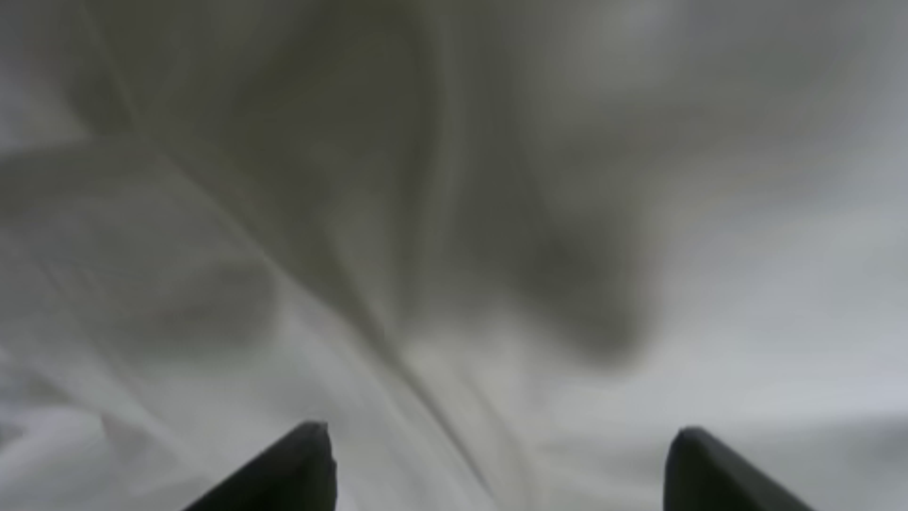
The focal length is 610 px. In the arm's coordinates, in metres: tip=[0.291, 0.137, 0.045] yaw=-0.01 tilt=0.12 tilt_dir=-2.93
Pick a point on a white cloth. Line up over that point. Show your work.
White cloth: at (583, 170)
Where the gripper would land: (527, 277)
Error right in the picture ≈ 0.012 m
Error up in the picture ≈ 0.027 m
Picture right, in the arm's axes = (cos(yaw), sin(yaw)) = (cos(-0.01), sin(-0.01)) = (1.000, -0.010)
Picture up, in the arm's axes = (-sin(yaw), cos(yaw)) = (0.010, 1.000)
Move = error right × picture right + error up × picture up = 0.012 × (1.000, -0.010) + 0.027 × (0.010, 1.000) = (0.012, 0.027) m
New position = tip + move = (0.291, 0.137) + (0.012, 0.027) = (0.303, 0.164) m
Length of the move = √(0.012² + 0.027²) = 0.030 m
Lined up before the move (within 0.02 m)? 0.030 ≥ 0.02, so no
